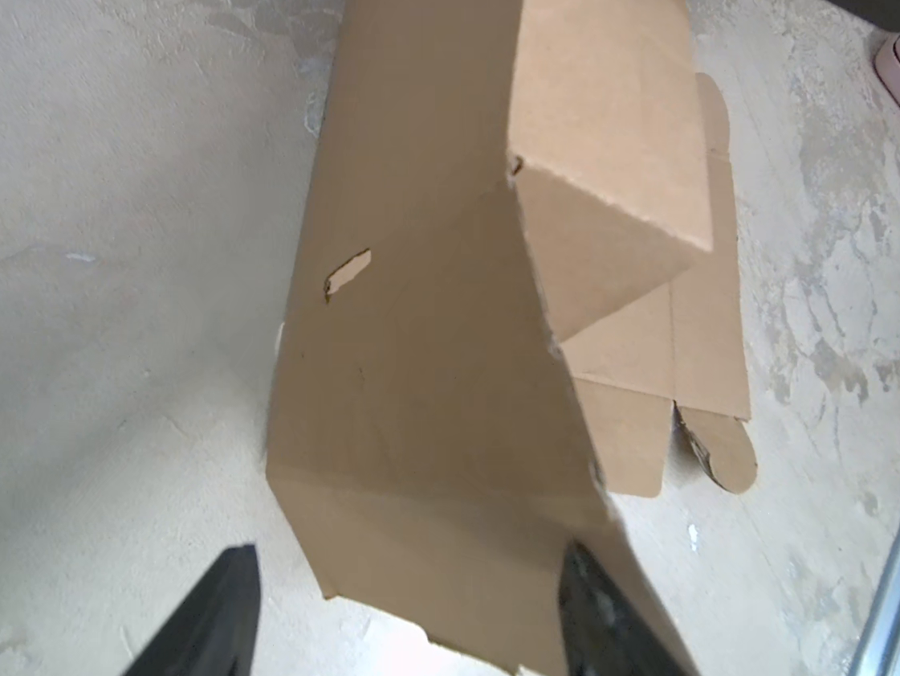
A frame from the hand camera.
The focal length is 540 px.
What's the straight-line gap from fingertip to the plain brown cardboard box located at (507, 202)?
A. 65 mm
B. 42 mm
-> A
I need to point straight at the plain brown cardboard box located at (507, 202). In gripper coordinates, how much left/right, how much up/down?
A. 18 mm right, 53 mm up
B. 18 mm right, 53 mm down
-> A
